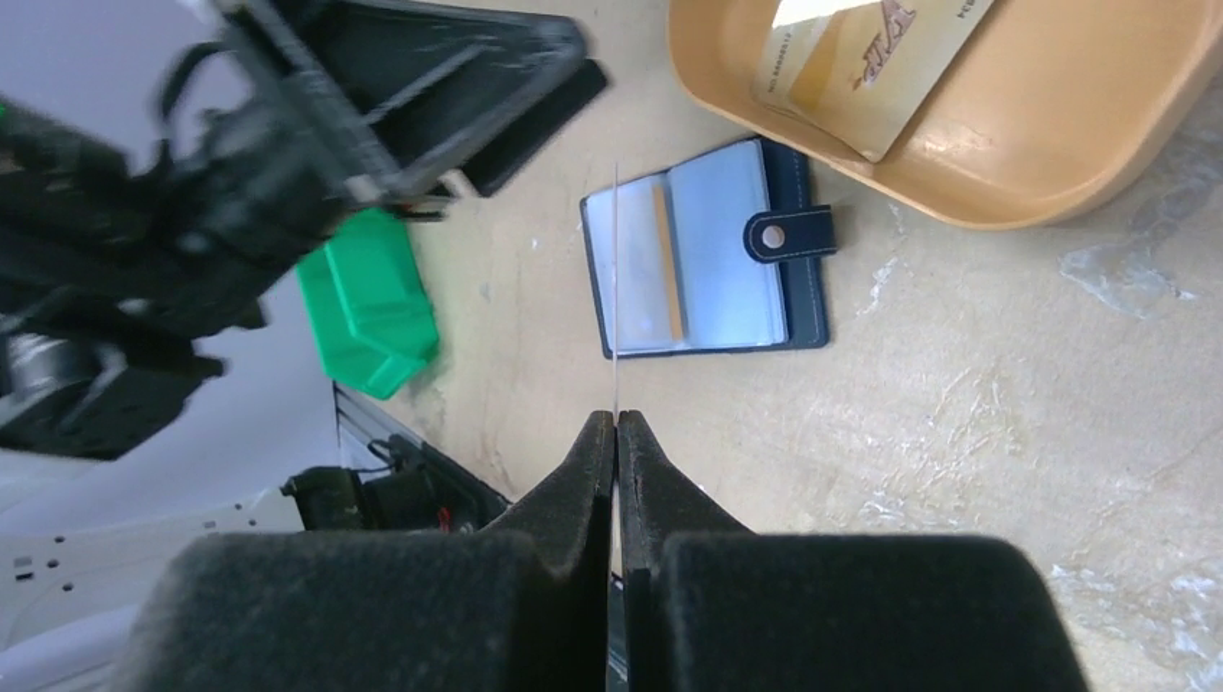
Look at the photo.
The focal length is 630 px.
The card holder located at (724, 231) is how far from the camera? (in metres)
About 0.31 metres.
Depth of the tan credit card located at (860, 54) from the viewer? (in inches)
About 10 inches.
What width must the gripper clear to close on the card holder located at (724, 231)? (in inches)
About 4 inches.
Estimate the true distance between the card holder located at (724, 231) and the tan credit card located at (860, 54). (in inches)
About 4 inches.
